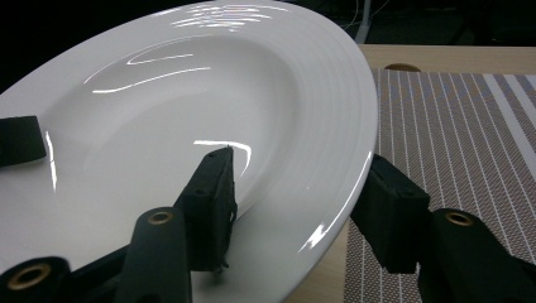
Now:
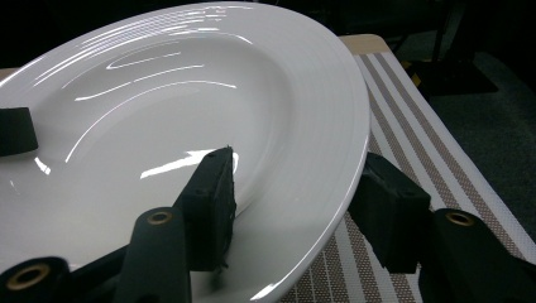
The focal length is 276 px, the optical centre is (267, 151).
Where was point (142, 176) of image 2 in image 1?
hidden
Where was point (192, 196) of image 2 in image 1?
on the gripper
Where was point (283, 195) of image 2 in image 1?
moved
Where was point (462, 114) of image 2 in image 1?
out of view
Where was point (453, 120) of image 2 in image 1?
out of view
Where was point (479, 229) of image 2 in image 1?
on the gripper
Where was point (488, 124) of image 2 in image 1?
out of view
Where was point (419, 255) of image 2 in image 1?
on the gripper
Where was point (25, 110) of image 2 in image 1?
moved
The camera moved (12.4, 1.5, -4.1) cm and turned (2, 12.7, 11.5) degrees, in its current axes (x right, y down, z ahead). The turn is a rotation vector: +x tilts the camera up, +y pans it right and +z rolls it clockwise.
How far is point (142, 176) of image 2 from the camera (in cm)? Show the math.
In image 1: hidden, so can't triangulate
Estimated depth ≈ 14.3 cm
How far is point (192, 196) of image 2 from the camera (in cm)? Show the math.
In image 1: it moves with the camera, so can't triangulate
Estimated depth ≈ 6.9 cm
